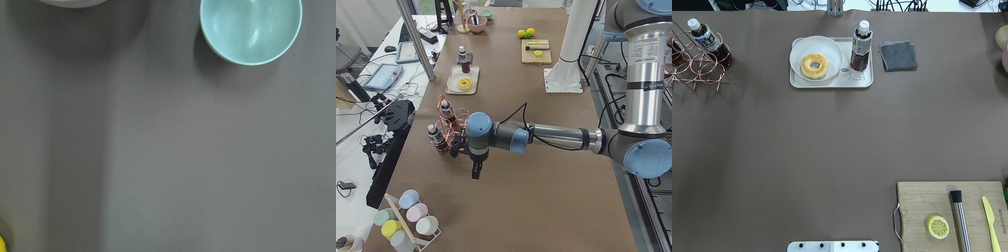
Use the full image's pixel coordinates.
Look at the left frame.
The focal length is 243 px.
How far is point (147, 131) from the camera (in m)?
0.371
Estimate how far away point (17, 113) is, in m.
0.357
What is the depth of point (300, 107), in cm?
38.3
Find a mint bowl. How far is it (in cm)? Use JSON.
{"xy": [251, 30], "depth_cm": 36.3}
